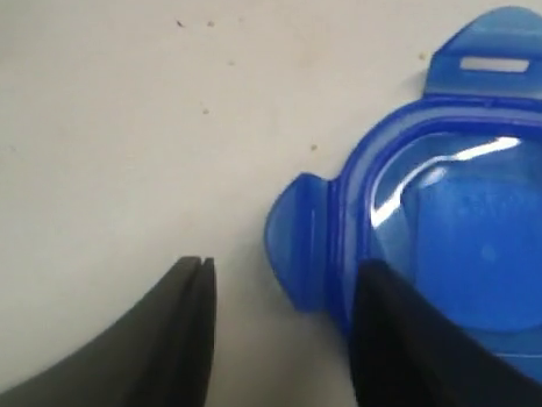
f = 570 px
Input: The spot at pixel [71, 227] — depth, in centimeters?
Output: The spot at pixel [71, 227] sits about 15.9 centimeters away.
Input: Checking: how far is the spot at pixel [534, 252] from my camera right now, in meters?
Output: Looks like 0.145 meters.
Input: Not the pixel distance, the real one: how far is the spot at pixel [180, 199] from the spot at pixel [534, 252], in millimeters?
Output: Around 94 millimeters, point to point.
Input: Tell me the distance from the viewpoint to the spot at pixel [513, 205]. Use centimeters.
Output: It's roughly 14.7 centimeters from the lens.
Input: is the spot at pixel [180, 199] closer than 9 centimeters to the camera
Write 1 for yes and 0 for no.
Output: 0
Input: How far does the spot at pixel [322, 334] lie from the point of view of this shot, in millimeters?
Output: It's about 152 millimeters away.
